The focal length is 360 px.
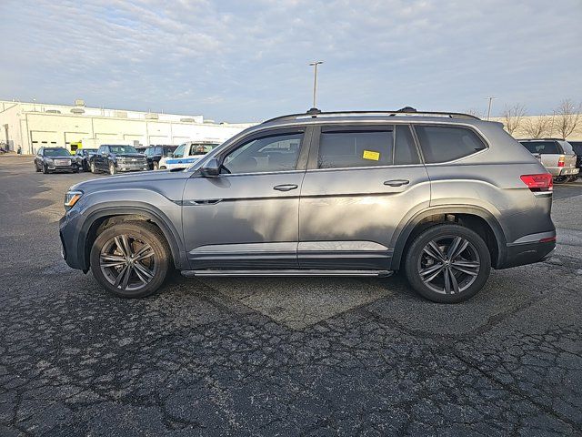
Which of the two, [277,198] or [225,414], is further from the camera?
[277,198]

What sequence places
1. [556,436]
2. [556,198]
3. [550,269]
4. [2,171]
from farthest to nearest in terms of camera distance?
[2,171]
[556,198]
[550,269]
[556,436]

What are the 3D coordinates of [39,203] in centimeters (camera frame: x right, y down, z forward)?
(-767, -46, 1101)

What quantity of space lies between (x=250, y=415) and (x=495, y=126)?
3744mm

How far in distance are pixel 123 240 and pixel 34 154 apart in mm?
57939

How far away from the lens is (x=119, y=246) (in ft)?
12.8

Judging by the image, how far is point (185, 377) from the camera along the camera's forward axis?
2584 mm

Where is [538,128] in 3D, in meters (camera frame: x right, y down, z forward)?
(34.68, -12.54, 50.53)

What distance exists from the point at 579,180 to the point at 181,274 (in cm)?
2193

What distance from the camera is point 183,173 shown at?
394 centimetres

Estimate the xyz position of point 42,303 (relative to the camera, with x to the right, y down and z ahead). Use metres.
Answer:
(-2.60, 0.89, 3.78)

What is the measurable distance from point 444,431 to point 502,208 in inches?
93.7

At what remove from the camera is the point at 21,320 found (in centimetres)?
342

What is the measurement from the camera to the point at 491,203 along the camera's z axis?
3.62 meters

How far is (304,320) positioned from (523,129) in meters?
62.6

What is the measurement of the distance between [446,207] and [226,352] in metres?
2.51

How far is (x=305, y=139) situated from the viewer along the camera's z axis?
3.87m

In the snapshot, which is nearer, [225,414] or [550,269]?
[225,414]

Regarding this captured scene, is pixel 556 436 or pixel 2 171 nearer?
pixel 556 436

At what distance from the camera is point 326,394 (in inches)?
94.8

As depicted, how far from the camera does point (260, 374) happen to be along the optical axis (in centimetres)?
262

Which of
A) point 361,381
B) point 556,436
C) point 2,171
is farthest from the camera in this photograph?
point 2,171

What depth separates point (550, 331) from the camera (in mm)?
3211
